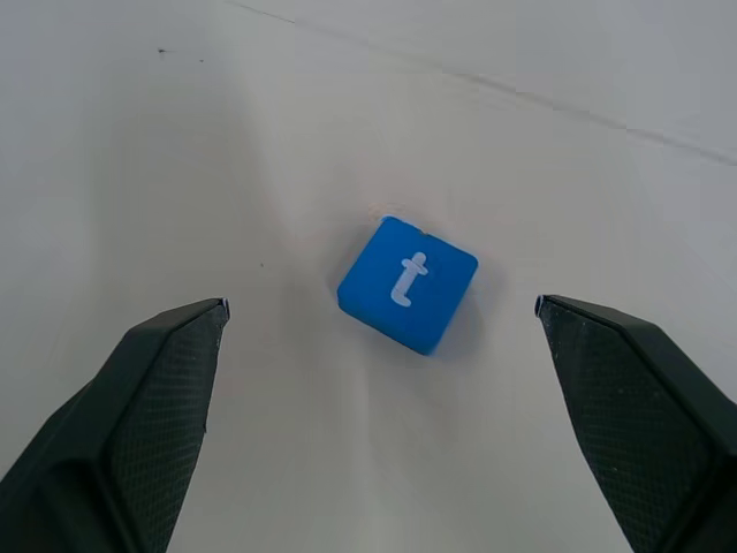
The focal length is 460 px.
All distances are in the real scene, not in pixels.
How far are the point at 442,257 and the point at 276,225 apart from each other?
6.2 cm

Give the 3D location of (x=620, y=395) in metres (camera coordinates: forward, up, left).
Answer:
(0.072, -0.019, -0.041)

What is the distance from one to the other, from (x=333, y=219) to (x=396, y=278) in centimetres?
4.2

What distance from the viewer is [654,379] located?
0.07m

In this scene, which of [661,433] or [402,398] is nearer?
[661,433]

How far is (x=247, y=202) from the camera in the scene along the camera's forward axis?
0.17 metres

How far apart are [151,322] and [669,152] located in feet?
0.63

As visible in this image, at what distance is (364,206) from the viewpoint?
0.17 meters

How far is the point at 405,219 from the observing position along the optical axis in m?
0.16

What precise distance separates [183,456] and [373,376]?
7.2 cm

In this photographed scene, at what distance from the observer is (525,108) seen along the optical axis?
0.609 ft

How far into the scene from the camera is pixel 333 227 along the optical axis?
0.16 m

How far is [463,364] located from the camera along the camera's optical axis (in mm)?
140

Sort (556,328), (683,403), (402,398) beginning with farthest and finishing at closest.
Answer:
(402,398) → (556,328) → (683,403)

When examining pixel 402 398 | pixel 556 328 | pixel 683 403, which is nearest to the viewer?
pixel 683 403

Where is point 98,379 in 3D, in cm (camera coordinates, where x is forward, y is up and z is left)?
(6.4, -1.5, 3.8)

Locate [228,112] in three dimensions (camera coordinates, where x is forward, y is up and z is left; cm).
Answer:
(18.9, 6.9, 5.6)

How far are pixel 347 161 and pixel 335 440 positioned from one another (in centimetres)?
10.3

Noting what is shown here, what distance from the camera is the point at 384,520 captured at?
0.12 m

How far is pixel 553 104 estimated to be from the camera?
0.19 meters

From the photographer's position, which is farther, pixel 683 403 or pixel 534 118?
pixel 534 118

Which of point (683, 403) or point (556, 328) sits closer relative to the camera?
point (683, 403)

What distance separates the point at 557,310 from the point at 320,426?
0.07 metres
